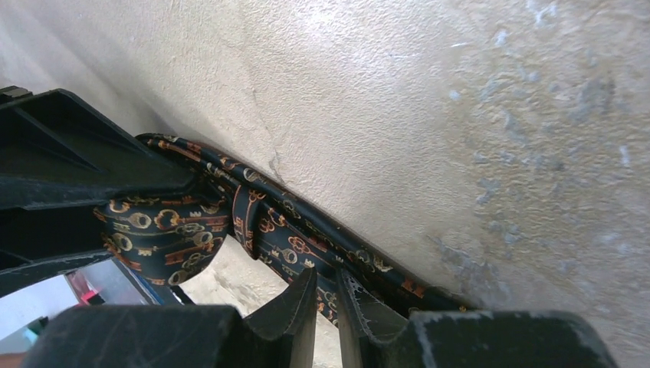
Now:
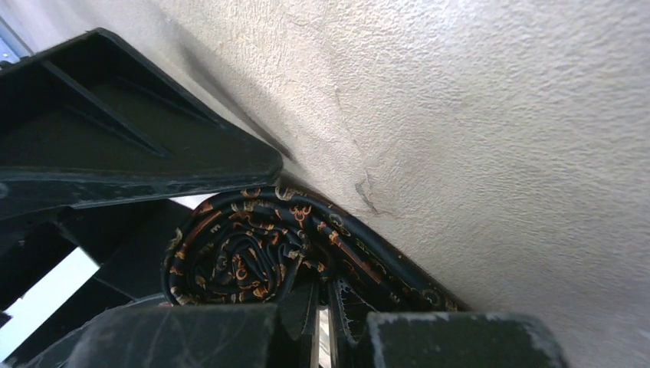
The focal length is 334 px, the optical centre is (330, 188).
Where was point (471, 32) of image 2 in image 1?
[320, 54]
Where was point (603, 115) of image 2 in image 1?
[381, 98]
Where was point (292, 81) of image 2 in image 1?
[225, 85]
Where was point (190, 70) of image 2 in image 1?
[146, 79]
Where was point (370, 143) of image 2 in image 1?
[276, 128]
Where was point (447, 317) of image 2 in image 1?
on the gripper
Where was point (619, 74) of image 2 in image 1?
[382, 77]
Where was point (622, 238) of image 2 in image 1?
[405, 172]
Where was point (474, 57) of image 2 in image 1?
[323, 68]
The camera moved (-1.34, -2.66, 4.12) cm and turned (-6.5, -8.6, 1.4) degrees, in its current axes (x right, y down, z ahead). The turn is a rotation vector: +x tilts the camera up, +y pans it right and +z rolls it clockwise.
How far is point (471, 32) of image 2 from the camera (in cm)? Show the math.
Same point in image 1: (320, 54)
Lens distortion: small
With the camera's turn undone = (320, 54) rotated by (6.5, 8.6, -1.4) degrees = (367, 6)
Disparity in x = 367 - 471 = -104 px
Pixels from centre = 367 - 330 = 37 px
Depth = (focal length * move right - pixels from centre * move ahead) / disparity = (334 * (-1.34) - 37 * 4.12) / (-104) = (-447.56 - 152.44) / (-104) = -600 / (-104) = 5.8 cm
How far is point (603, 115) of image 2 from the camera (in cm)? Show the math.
Same point in image 1: (381, 98)
Lens distortion: small
With the camera's turn undone = (381, 98) rotated by (6.5, 8.6, -1.4) degrees = (434, 50)
Disparity in x = 434 - 603 = -169 px
Pixels from centre = 434 - 330 = 104 px
Depth = (focal length * move right - pixels from centre * move ahead) / disparity = (334 * (-1.34) - 104 * 4.12) / (-169) = (-447.56 - 428.48) / (-169) = -876.04 / (-169) = 5.2 cm
